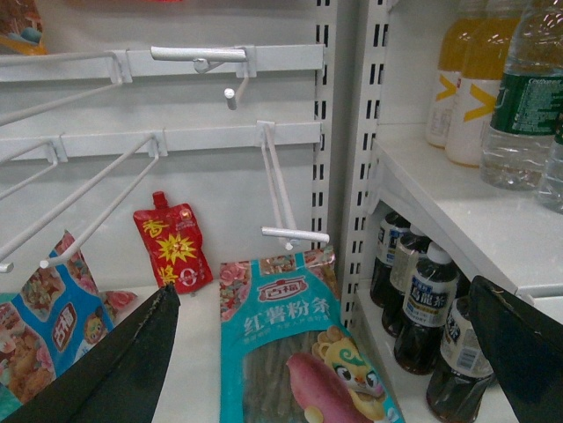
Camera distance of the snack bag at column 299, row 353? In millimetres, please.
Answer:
431 millimetres
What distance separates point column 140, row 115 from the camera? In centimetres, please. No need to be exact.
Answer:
47 centimetres
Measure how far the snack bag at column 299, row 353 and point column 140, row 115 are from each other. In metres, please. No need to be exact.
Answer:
0.37 metres
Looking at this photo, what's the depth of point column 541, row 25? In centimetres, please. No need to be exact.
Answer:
31 centimetres
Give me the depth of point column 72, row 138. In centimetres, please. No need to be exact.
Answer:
46 centimetres
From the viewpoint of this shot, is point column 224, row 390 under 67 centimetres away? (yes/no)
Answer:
yes
